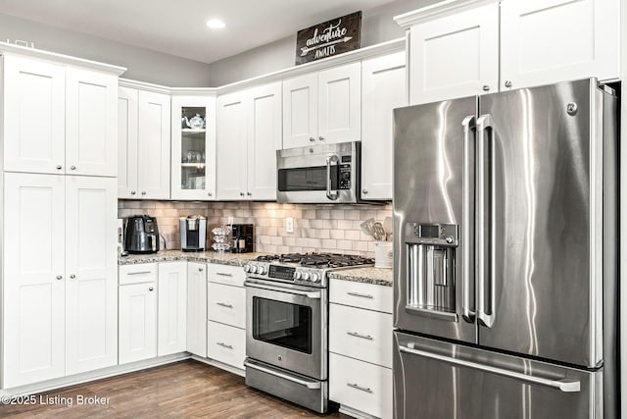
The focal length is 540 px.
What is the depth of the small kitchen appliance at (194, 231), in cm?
485.2
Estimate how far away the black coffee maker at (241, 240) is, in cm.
478.1
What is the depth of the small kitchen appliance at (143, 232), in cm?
454.3
